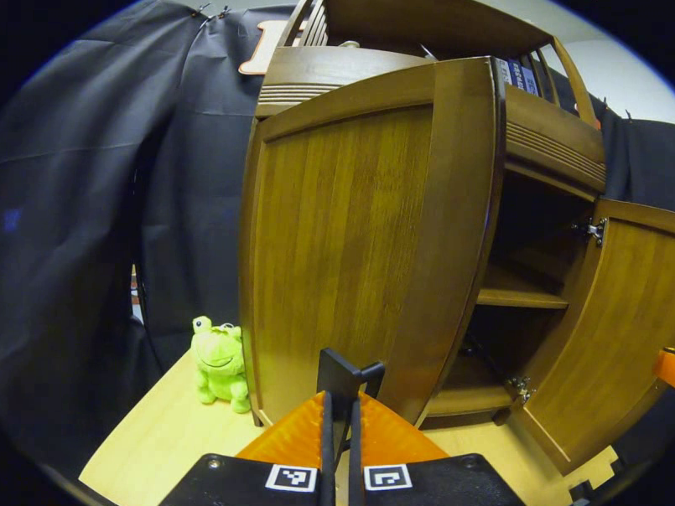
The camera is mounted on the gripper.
<question>Looking at this photo, what's the depth of the spot at (x=484, y=428)? Reply in plain English.</question>
<answer>420 mm.</answer>
<question>Camera distance of the spot at (x=396, y=219)? Reply in plain English.</question>
<answer>The depth is 146 mm.</answer>
<question>Estimate the camera's range to the spot at (x=170, y=182). Reply in plain English.</question>
<answer>Maybe 600 mm.</answer>
<question>Give me the range from the camera to the spot at (x=513, y=303). Reply in plain English.</question>
<answer>I'd estimate 340 mm.</answer>
